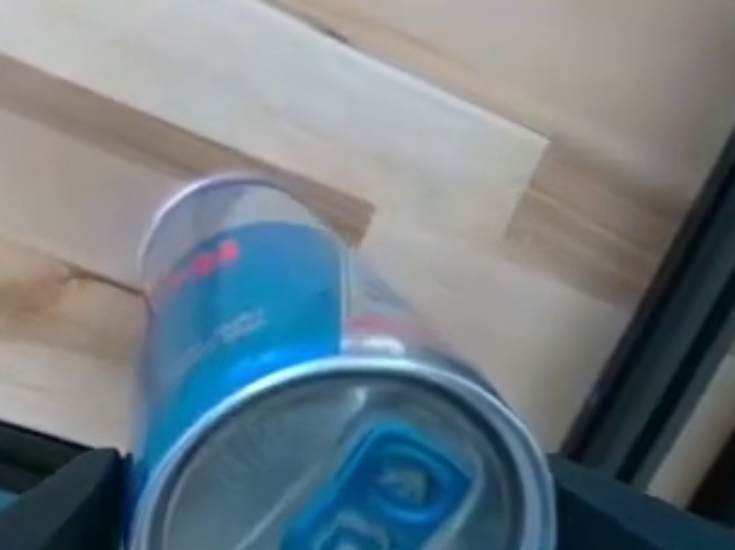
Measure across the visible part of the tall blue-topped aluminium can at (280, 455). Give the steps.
True size ~ 4.9 cm
Edge pixels: (137, 447), (547, 470)
Apparent size = sqrt((547 - 137)**2 + (470 - 447)**2) = 411 px
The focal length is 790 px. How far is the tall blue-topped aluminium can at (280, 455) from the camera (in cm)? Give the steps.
Depth = focal length * true size / apparent size = 790 * 4.9 / 411 = 9.4 cm
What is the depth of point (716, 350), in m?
0.229
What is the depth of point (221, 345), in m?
0.102
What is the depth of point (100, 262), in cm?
21.7
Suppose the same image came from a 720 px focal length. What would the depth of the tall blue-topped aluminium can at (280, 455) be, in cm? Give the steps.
Depth = focal length * true size / apparent size = 720 * 4.9 / 411 = 8.6 cm
